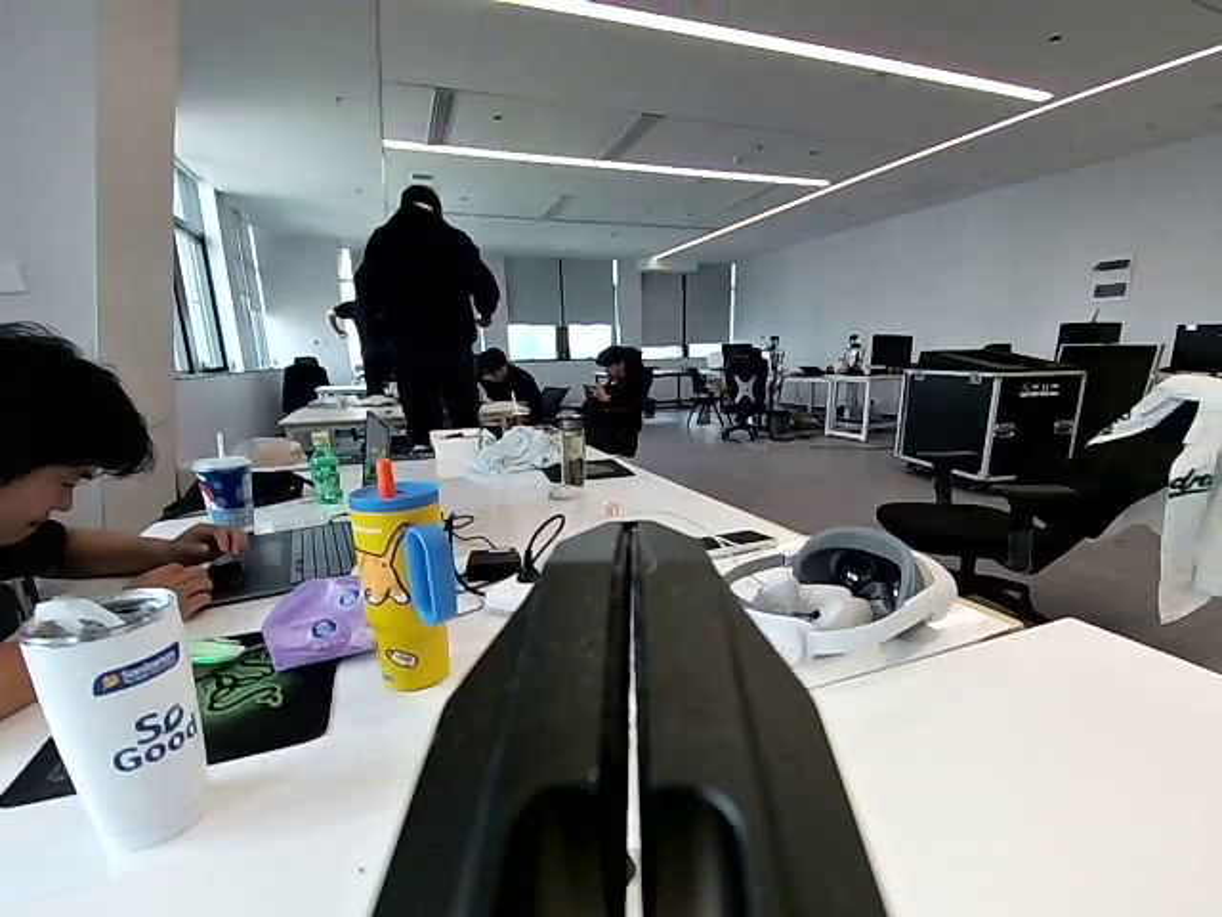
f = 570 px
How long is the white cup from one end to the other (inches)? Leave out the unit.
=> 6.8
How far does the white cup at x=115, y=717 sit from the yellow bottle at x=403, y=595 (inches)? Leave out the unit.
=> 9.1
